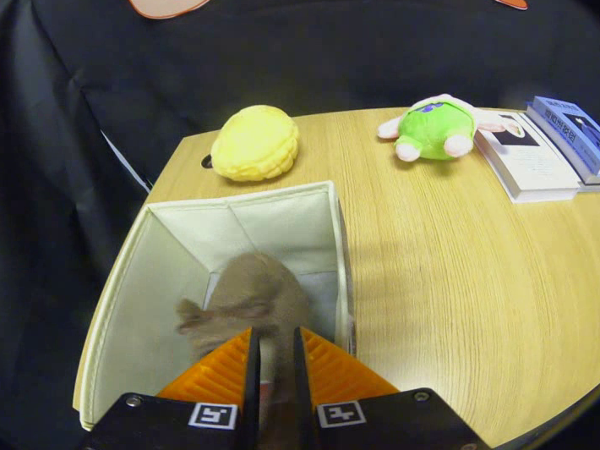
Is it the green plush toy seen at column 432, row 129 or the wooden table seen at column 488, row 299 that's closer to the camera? The wooden table
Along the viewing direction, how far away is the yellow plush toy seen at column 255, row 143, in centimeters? 42.3 centimeters
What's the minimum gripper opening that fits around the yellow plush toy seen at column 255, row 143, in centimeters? 14.1 centimeters
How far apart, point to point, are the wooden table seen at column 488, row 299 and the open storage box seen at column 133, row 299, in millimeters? 392 millimeters
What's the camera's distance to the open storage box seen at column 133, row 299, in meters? 0.222 meters
